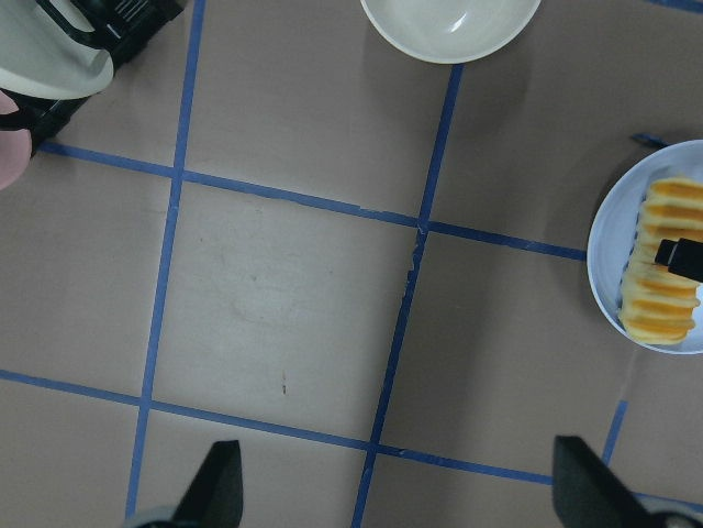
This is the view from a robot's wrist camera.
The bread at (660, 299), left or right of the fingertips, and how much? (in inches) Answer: Right by 10.1 in.
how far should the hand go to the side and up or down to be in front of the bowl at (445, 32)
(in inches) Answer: Right by 2.6 in / up by 9.0 in.
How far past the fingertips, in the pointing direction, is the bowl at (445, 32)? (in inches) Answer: 12.5 in.
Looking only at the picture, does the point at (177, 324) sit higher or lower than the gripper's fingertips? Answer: Higher.
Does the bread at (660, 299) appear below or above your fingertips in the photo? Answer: Above.
